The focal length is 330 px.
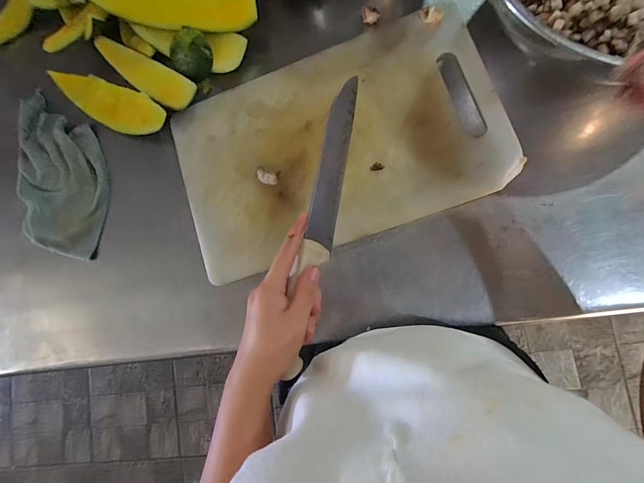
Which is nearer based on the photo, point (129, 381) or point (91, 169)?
point (91, 169)

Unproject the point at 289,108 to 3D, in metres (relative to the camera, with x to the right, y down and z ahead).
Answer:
(-0.042, -0.170, 0.420)

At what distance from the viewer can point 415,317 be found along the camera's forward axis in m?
0.373

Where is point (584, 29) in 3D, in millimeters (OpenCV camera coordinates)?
(268, -217, 336)

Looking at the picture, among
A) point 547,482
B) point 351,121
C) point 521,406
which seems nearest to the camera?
point 547,482

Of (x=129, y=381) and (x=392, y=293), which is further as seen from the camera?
(x=129, y=381)

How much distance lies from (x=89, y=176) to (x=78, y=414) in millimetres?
1351

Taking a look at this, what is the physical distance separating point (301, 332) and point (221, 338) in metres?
0.194

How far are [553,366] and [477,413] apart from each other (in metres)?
1.157

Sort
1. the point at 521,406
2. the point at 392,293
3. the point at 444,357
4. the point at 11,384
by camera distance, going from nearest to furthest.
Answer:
1. the point at 521,406
2. the point at 444,357
3. the point at 392,293
4. the point at 11,384

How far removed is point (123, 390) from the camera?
1.318 metres

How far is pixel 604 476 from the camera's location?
0.445ft

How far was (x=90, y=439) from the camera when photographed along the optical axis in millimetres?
1300

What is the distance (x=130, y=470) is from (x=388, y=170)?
1586mm

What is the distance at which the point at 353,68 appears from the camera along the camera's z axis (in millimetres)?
411

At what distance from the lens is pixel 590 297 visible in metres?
0.352

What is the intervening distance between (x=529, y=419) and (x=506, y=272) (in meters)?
0.242

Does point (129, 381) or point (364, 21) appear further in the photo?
point (129, 381)

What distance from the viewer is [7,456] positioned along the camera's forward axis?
1352mm

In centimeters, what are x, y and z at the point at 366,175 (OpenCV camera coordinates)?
(5.2, -7.8, 38.9)

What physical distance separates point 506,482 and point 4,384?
5.950 ft

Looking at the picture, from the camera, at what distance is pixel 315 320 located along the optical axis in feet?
1.062

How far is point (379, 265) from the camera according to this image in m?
0.385
